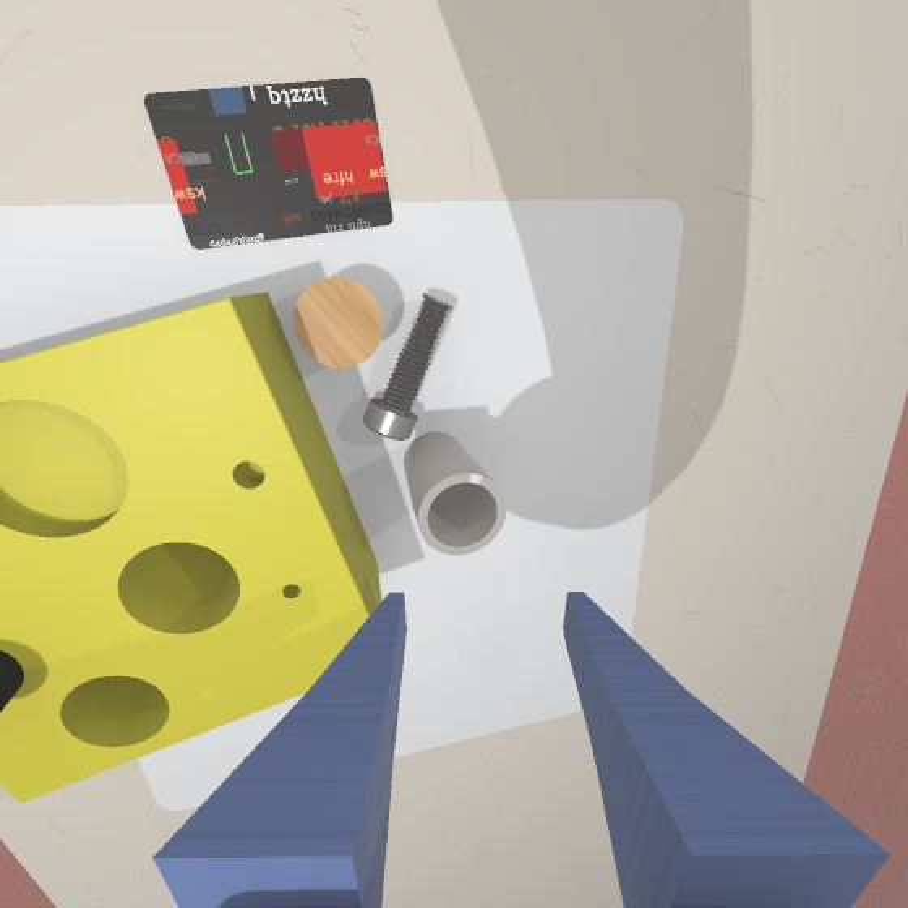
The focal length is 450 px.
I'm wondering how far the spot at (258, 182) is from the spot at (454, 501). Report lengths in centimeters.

16.5

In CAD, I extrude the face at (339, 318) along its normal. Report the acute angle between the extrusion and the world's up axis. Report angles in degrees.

0

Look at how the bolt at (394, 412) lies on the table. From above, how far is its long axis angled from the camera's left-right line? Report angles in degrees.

66

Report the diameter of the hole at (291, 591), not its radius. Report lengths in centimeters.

0.6

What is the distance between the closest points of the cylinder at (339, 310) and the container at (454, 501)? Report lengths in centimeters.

5.2

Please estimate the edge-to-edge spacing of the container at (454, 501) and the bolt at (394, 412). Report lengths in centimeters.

0.7

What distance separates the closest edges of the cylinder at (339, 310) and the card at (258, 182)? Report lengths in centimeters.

1.9

